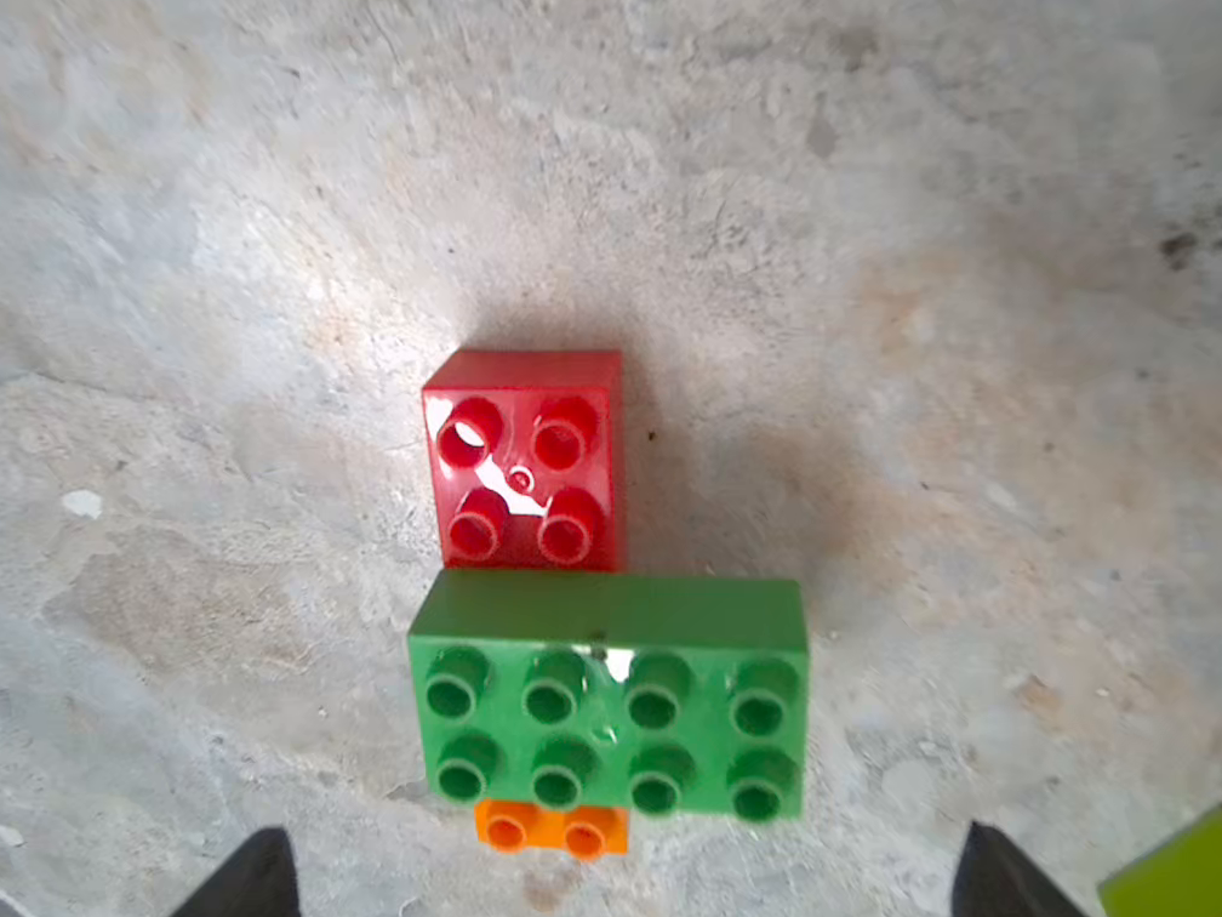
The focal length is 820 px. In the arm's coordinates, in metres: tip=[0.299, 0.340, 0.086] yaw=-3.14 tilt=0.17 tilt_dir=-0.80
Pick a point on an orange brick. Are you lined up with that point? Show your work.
Orange brick: pixel (552, 830)
Going straight down, the gripper lands at: (647, 670)
Gap right in the image ≈ -0.017 m
Gap up in the image ≈ -0.039 m
Image right, in the arm's axes = (cos(yaw), sin(yaw)) = (cos(-3.14), sin(-3.14)) = (-1.000, -0.002)
Image up, in the arm's axes = (-sin(yaw), cos(yaw)) = (0.002, -1.000)
Move = gap right × image right + gap up × image up = -0.017 × (-1.000, -0.002) + (-0.039) × (0.002, -1.000) = (0.017, 0.039) m
Target = tip + move = (0.299, 0.340) + (0.017, 0.039) = (0.316, 0.379) m
Length of the move = √(0.017² + 0.039²) = 0.043 m
Lined up (within 0.02 m)? 0.043 ≥ 0.02, so no
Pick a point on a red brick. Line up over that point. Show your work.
Red brick: pixel (523, 456)
Going straight down, the gripper lands at: (647, 670)
Gap right in the image ≈ -0.023 m
Gap up in the image ≈ 0.024 m
Image right, in the arm's axes = (cos(yaw), sin(yaw)) = (cos(-3.14), sin(-3.14)) = (-1.000, -0.002)
Image up, in the arm's axes = (-sin(yaw), cos(yaw)) = (0.002, -1.000)
Move = gap right × image right + gap up × image up = -0.023 × (-1.000, -0.002) + 0.024 × (0.002, -1.000) = (0.023, -0.024) m
Target = tip + move = (0.299, 0.340) + (0.023, -0.024) = (0.322, 0.316) m
Length of the move = √(0.023² + (-0.024)²) = 0.033 m
Lined up already (within 0.02 m)? 0.033 ≥ 0.02, so no
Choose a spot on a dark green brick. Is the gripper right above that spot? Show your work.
Dark green brick: pixel (604, 701)
Going straight down, the gripper lands at: (647, 670)
Gap right in the image ≈ -0.006 m
Gap up in the image ≈ -0.006 m
Image right, in the arm's axes = (cos(yaw), sin(yaw)) = (cos(-3.14), sin(-3.14)) = (-1.000, -0.002)
Image up, in the arm's axes = (-sin(yaw), cos(yaw)) = (0.002, -1.000)
Move = gap right × image right + gap up × image up = -0.006 × (-1.000, -0.002) + (-0.006) × (0.002, -1.000) = (0.006, 0.006) m
Target = tip + move = (0.299, 0.340) + (0.006, 0.006) = (0.305, 0.346) m
Length of the move = √(0.006² + 0.006²) = 0.008 m
Lined up (within 0.02 m)? 0.008 < 0.02, so yes
